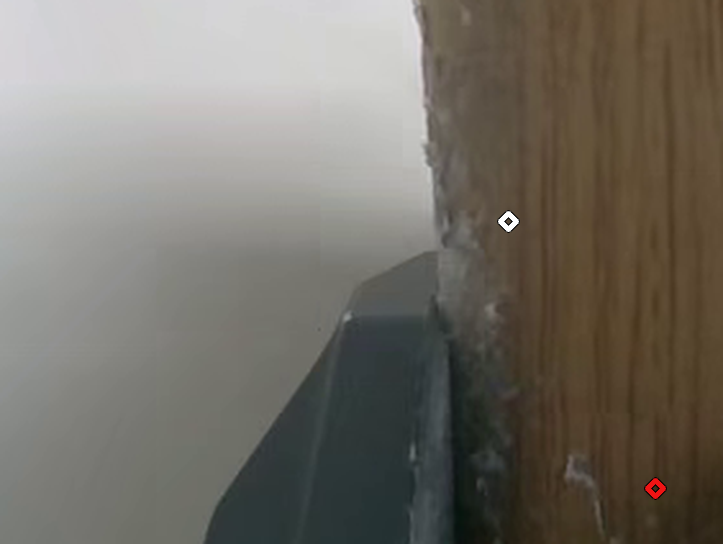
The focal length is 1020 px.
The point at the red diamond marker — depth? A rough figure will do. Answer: 69 mm, roughly.
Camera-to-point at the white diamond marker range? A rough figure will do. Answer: The camera is 67 mm from the point at the white diamond marker.
